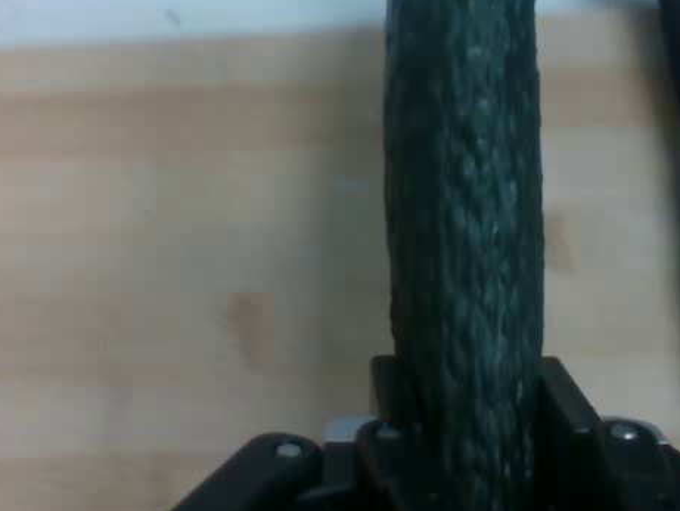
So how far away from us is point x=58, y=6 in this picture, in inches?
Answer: I'd say 11.8 inches.
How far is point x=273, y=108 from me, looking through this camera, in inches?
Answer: 11.1 inches from the camera.
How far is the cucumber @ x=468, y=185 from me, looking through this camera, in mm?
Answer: The depth is 156 millimetres.
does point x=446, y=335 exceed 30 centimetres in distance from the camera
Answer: No
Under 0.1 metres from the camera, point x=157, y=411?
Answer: No
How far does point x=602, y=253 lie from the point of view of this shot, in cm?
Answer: The camera is 26.3 centimetres from point x=602, y=253.
